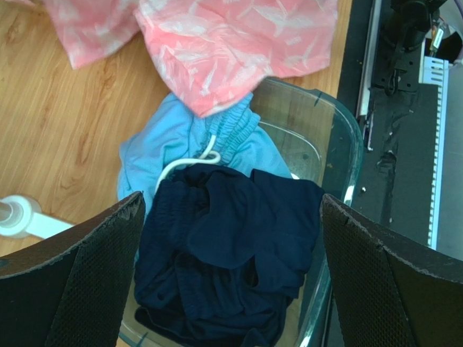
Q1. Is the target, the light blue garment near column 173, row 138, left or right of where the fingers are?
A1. left

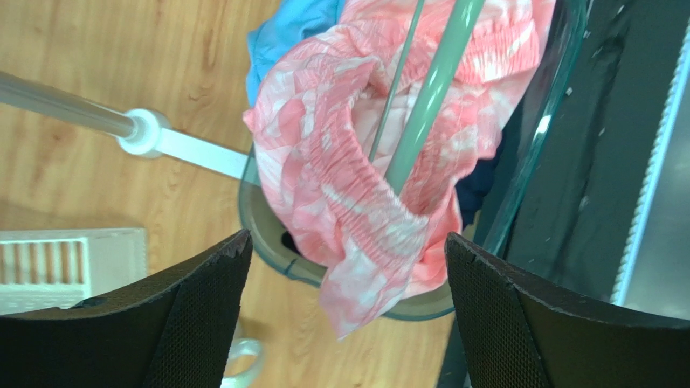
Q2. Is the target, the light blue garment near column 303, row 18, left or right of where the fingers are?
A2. left

